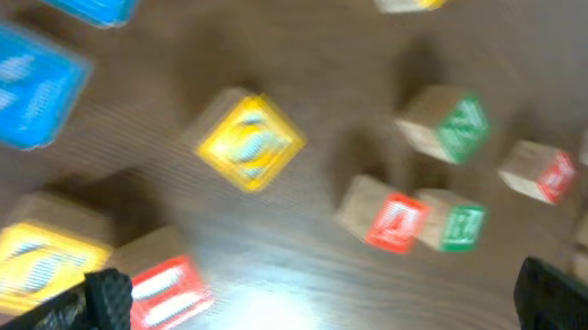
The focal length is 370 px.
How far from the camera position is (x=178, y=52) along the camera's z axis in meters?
0.155

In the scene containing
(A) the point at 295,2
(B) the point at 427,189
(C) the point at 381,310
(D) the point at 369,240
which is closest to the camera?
(A) the point at 295,2

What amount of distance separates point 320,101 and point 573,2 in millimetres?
209

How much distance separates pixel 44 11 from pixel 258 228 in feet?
0.427

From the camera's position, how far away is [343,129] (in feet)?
0.655

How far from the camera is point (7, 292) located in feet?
0.424

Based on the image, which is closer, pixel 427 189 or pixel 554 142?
pixel 427 189

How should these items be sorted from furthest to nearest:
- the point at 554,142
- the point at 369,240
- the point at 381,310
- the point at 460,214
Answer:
the point at 554,142, the point at 381,310, the point at 460,214, the point at 369,240

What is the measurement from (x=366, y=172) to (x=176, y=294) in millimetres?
120

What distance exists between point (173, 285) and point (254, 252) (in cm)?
5.5

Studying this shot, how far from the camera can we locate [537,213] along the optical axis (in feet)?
0.994

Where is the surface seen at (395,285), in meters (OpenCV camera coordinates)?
(0.071, 0.084, 0.255)

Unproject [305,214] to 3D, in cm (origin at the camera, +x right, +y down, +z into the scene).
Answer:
(0.7, 2.7, 20.7)

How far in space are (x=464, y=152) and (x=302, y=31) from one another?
110 millimetres

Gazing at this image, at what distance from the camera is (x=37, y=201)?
0.467 ft

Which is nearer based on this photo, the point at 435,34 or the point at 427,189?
the point at 435,34

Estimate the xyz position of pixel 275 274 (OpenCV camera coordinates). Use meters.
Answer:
(-0.010, 0.062, 0.211)

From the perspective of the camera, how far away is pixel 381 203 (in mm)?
191

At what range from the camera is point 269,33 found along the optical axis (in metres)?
0.168

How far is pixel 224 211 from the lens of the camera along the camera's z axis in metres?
0.186

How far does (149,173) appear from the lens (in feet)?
0.545

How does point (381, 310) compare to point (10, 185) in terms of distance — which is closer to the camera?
point (10, 185)

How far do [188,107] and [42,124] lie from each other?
5.7 centimetres
